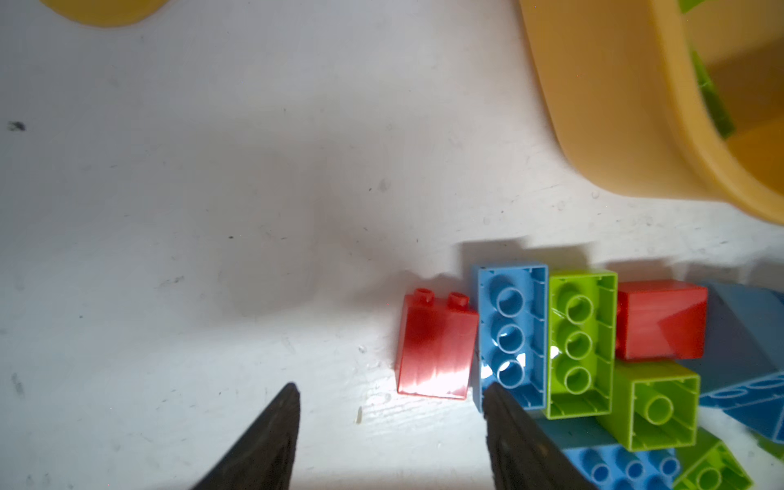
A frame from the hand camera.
Looking at the image, is the small red lego at column 435, row 347 situated on the gripper's left or right? right
In this wrist-cam shot, is the blue lego at column 511, row 331 right of the fingers? Yes.
